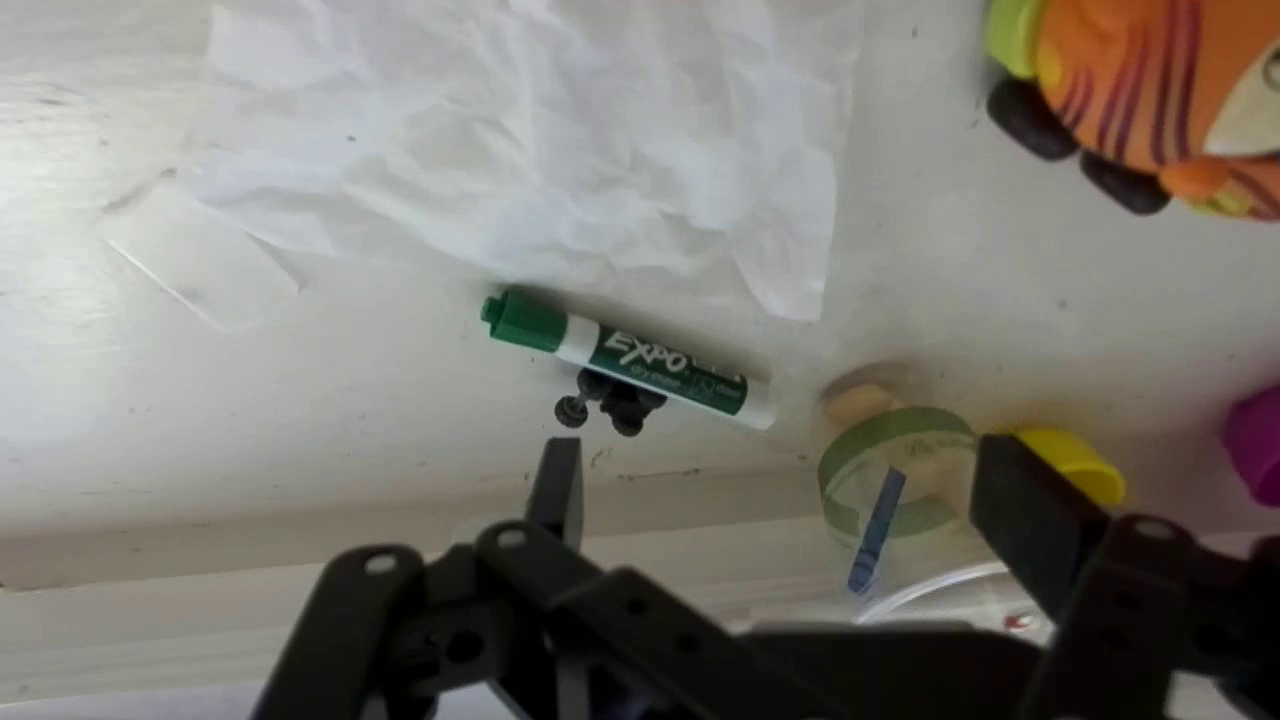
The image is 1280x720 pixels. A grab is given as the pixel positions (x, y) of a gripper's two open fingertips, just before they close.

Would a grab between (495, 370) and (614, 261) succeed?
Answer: Yes

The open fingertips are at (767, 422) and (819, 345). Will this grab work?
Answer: No

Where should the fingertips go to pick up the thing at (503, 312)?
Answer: [[588, 379], [632, 291]]

